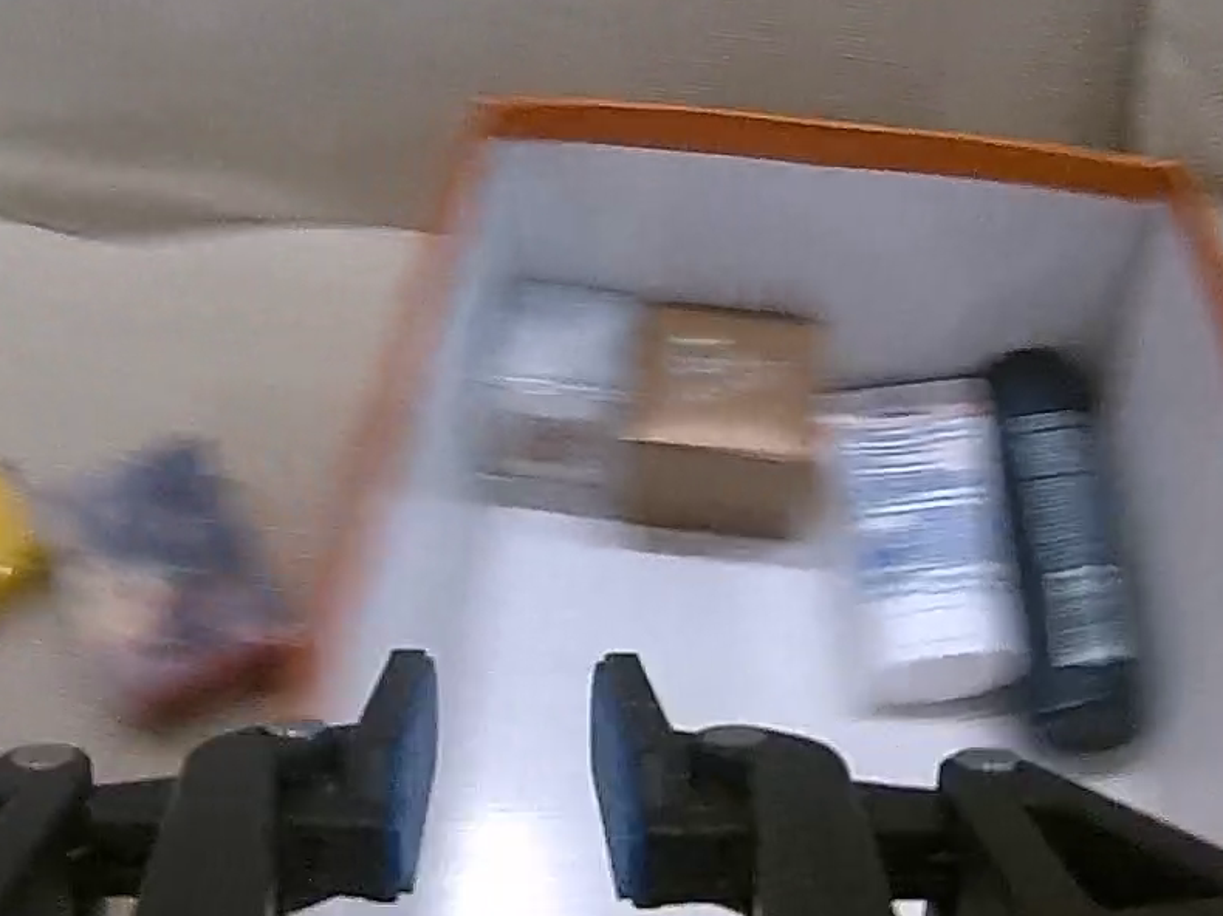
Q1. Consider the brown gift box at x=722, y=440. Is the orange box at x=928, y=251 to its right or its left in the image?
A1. right

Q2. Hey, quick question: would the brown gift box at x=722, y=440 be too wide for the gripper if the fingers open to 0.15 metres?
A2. No.

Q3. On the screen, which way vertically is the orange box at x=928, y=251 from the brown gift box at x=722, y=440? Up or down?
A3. up

